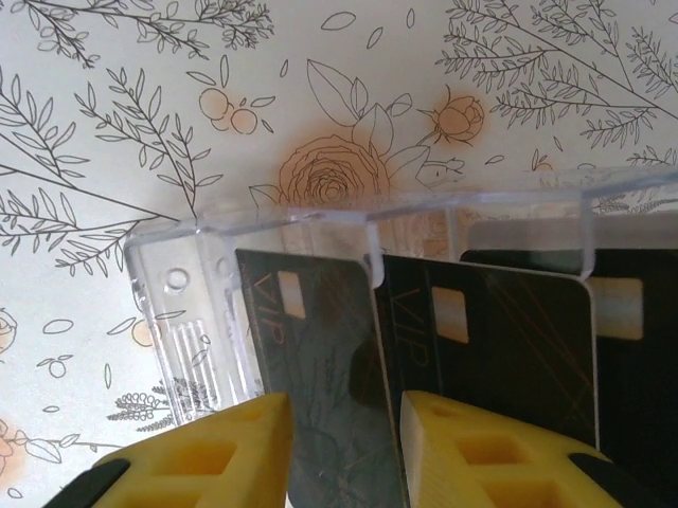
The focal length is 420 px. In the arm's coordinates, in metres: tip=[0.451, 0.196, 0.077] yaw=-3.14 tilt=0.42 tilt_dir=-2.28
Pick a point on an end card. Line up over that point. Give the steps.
End card: at (313, 348)
Spot straight below the gripper: (341, 402)
Offset right in the image ≈ -0.004 m
Offset up in the image ≈ 0.011 m
Image right, in the arm's axes = (cos(yaw), sin(yaw)) = (cos(-3.14), sin(-3.14)) = (-1.000, -0.002)
Image up, in the arm's axes = (-sin(yaw), cos(yaw)) = (0.002, -1.000)
Move = offset right · image right + offset up · image up = -0.004 · (-1.000, -0.002) + 0.011 · (0.002, -1.000) = (0.004, -0.011) m
New position = tip + move = (0.451, 0.196) + (0.004, -0.011) = (0.455, 0.185) m
Distance to move = √(0.004² + (-0.011)²) = 0.012 m
Lined up to begin with (within 0.02 m)? 0.012 < 0.02, so yes
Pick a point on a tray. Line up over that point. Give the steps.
Tray: at (191, 306)
Spot straight below the gripper: (341, 402)
Offset right in the image ≈ -0.036 m
Offset up in the image ≈ 0.014 m
Image right, in the arm's axes = (cos(yaw), sin(yaw)) = (cos(-3.14), sin(-3.14)) = (-1.000, -0.002)
Image up, in the arm's axes = (-sin(yaw), cos(yaw)) = (0.002, -1.000)
Move = offset right · image right + offset up · image up = -0.036 · (-1.000, -0.002) + 0.014 · (0.002, -1.000) = (0.036, -0.014) m
New position = tip + move = (0.451, 0.196) + (0.036, -0.014) = (0.487, 0.182) m
Distance to move = √(0.036² + (-0.014)²) = 0.039 m
Lined up to begin with (within 0.02 m)? 0.039 ≥ 0.02, so no
